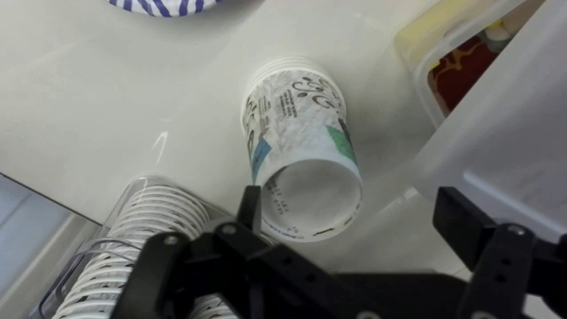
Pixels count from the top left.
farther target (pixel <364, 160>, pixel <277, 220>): pixel <364, 160>
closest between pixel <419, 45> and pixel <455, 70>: pixel <419, 45>
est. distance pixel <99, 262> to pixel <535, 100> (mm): 301
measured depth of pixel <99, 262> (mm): 244
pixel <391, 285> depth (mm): 90
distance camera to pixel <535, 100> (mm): 172
